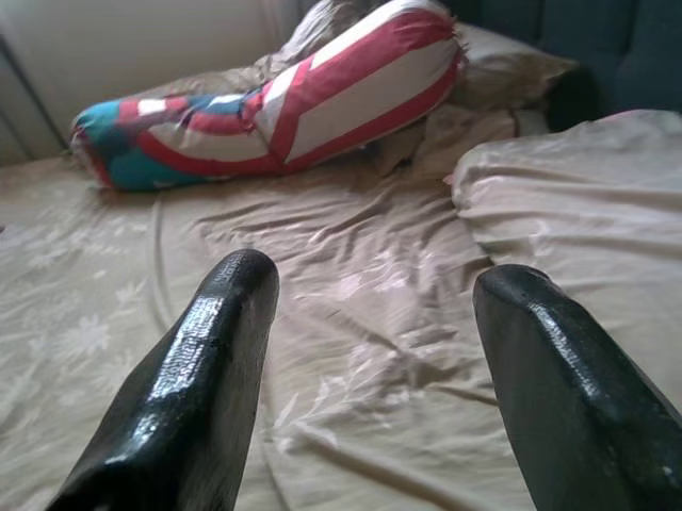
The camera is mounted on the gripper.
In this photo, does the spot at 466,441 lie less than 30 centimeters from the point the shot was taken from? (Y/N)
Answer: N
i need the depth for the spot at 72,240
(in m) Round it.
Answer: That's 0.87 meters.
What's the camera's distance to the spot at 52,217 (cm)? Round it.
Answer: The depth is 96 centimeters.
